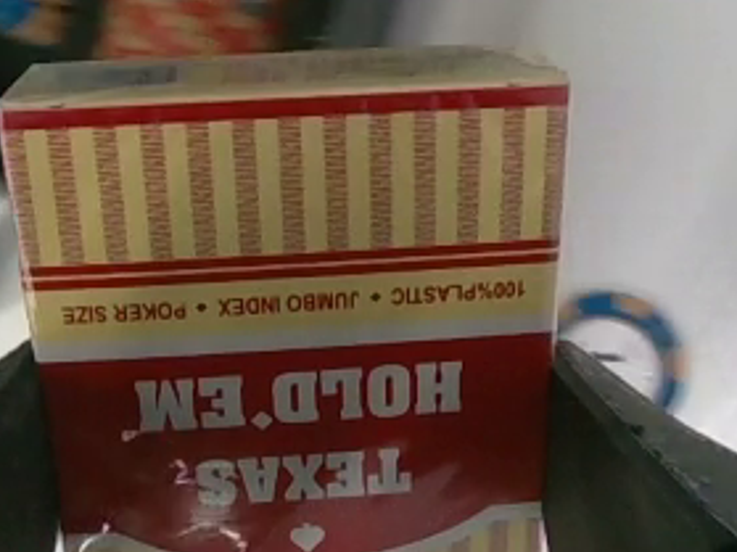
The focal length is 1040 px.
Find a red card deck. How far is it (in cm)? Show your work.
Pixel: (291, 254)
Edges: (45, 392), (546, 368)
Apparent size = √((546 - 45)² + (392 - 368)²) = 502 px
True size ≈ 6.2 cm
Distance from the camera = focal length × true size / apparent size = 1040 × 6.2 / 502 = 12.8 cm
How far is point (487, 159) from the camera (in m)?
0.120
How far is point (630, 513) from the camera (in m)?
0.102
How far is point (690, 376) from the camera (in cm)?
26.5
